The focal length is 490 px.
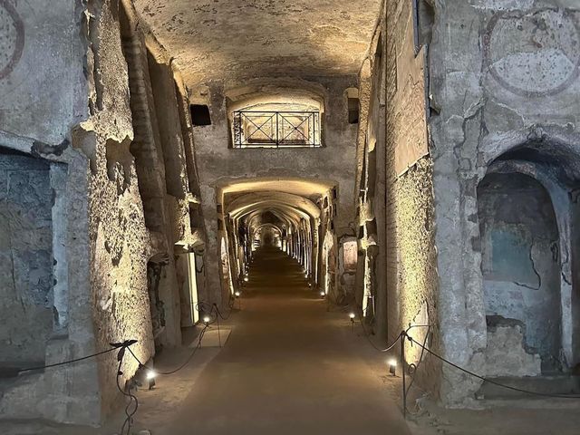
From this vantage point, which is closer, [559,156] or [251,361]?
[559,156]

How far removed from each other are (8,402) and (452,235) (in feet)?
17.2

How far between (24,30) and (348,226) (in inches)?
382

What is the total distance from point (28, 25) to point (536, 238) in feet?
23.8

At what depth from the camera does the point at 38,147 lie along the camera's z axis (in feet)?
18.0

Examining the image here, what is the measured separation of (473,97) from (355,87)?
7666 mm

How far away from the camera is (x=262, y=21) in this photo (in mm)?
9461

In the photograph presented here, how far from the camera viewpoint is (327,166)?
1309 cm

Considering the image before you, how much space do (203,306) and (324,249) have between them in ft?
20.1

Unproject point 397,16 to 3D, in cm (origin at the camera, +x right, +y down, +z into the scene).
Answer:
(164, -307, 753)

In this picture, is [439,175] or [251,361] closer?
[439,175]

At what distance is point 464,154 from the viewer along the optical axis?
5.62 metres

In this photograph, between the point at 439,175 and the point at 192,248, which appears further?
the point at 192,248

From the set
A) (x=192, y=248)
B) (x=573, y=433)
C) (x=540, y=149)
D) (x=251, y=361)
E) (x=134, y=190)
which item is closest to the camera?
(x=573, y=433)

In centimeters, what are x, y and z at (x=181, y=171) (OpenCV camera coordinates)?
(-241, -102, 1098)

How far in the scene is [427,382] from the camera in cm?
607

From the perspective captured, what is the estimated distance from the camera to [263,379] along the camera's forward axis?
7.55m

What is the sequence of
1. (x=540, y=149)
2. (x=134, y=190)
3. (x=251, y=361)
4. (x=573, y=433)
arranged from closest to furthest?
(x=573, y=433)
(x=540, y=149)
(x=134, y=190)
(x=251, y=361)

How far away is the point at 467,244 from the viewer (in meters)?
5.61

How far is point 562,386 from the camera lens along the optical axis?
6.43 m

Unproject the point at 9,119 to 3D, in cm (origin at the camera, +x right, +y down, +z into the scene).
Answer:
(-311, -109, 546)

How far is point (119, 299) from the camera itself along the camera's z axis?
256 inches

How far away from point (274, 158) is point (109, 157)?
6.96 meters
